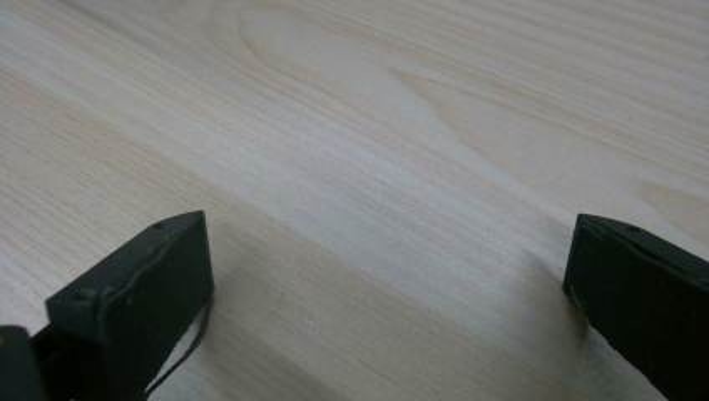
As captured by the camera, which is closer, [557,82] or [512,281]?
[512,281]

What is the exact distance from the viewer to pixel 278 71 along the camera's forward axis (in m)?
0.133

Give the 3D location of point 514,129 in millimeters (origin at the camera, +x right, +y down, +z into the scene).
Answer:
(54, -24, 121)

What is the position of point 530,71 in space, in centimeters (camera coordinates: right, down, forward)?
(6.5, -4.8, 13.3)

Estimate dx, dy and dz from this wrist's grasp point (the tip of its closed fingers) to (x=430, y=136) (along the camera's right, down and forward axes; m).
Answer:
(0.016, -0.028, 0.008)

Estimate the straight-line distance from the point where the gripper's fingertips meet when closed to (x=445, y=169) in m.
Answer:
0.026

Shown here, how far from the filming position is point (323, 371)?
8.9 centimetres

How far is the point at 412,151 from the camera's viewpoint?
11.7 centimetres

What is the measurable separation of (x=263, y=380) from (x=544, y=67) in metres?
0.139

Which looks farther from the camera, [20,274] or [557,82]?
[557,82]

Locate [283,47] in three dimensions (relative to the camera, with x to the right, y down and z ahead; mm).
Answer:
(-27, -59, 139)

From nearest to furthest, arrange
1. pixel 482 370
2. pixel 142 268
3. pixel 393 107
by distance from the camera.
pixel 142 268, pixel 482 370, pixel 393 107

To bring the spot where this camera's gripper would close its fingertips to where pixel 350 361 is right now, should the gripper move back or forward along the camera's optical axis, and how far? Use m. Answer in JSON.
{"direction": "back", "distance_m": 0.023}

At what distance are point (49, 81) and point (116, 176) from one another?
54 millimetres

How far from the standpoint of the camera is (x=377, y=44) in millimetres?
140

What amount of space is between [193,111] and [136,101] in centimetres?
2.2

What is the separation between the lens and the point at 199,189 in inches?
4.39

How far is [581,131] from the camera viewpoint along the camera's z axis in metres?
0.121

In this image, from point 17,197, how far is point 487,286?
14.1 centimetres

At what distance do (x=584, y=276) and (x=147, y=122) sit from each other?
135mm

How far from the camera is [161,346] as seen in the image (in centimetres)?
6.5

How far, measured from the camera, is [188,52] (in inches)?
5.43

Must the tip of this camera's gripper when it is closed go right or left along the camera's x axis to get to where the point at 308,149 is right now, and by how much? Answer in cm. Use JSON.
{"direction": "left", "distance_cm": 2.4}

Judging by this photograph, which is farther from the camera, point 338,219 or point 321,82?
point 321,82

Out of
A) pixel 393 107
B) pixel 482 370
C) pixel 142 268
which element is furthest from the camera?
pixel 393 107

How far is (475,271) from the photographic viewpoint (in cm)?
10.0

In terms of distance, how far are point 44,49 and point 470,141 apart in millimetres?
163
